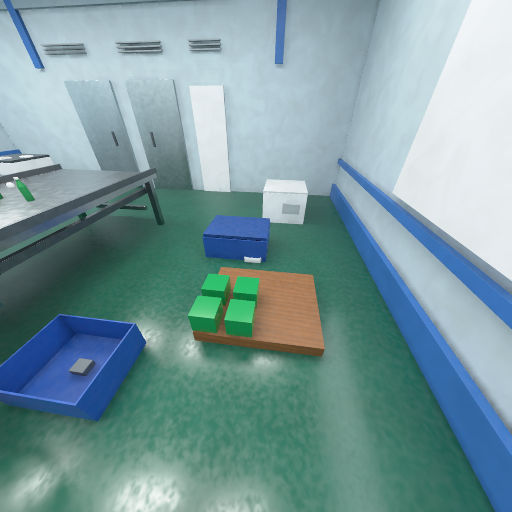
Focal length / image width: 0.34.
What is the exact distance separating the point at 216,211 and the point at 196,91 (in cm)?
244.8

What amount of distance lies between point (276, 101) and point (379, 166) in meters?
2.632

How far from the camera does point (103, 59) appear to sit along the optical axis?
12.869 ft

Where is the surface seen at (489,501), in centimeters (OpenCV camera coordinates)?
(121.6, 127.9, 101.9)

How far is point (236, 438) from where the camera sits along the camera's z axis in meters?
1.212

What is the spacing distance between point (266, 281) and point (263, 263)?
1.626 ft

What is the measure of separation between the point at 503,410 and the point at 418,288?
894 millimetres

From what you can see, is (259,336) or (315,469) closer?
(315,469)

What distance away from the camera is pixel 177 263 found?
2.635 meters

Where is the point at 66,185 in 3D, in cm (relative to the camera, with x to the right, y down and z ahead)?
(-250.2, -93.1, 258.3)

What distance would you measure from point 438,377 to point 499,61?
2004mm

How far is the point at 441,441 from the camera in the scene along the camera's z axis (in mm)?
1206

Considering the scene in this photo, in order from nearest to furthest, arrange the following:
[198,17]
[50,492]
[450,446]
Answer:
[50,492] < [450,446] < [198,17]

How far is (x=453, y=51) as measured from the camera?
1.464 m

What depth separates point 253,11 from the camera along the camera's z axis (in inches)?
130.10

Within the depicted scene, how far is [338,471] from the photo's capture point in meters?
1.102

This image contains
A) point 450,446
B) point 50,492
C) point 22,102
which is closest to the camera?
point 50,492

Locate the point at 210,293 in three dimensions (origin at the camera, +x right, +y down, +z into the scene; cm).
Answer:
(-42.5, 35.1, 182.9)

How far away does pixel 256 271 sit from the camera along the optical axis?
2.324m

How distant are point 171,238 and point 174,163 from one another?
270.5 centimetres

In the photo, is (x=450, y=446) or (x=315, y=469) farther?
(x=450, y=446)

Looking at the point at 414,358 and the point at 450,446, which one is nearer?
the point at 450,446

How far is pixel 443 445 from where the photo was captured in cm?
119.1
